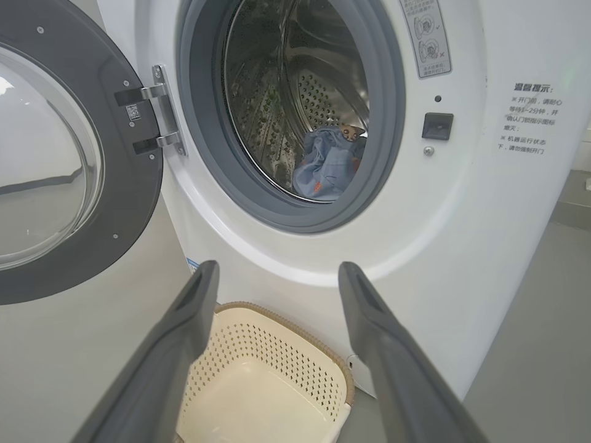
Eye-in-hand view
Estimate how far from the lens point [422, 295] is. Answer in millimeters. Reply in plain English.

Looking through the camera, point [422, 295] is about 340 mm away.

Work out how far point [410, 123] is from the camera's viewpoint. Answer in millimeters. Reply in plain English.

In this image, the depth of point [410, 123] is roughly 289 mm.

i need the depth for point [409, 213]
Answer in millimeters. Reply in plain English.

From where the picture was taken, point [409, 213] is about 326 mm away.

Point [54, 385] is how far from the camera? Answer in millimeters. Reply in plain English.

In camera coordinates, point [54, 385] has a depth of 545 mm.

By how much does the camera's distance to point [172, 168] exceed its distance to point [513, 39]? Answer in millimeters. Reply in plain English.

With point [513, 39] set to zero depth, point [172, 168] sits at 327 mm.

